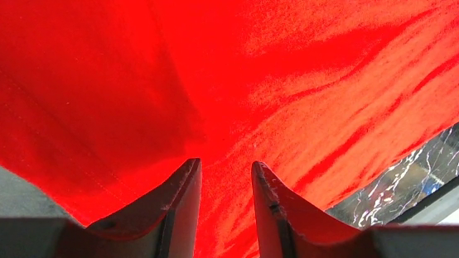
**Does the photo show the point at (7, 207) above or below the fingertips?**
below

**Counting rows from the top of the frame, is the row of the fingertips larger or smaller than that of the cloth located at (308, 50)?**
larger

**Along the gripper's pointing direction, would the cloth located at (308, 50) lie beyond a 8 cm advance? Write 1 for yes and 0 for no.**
0

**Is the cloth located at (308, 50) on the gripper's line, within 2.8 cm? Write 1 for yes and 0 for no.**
0

